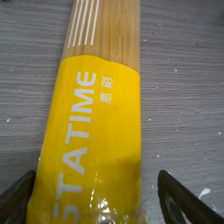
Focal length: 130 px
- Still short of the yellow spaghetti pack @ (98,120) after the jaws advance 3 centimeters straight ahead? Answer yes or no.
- No
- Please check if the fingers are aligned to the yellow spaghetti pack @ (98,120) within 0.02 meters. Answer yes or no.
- No
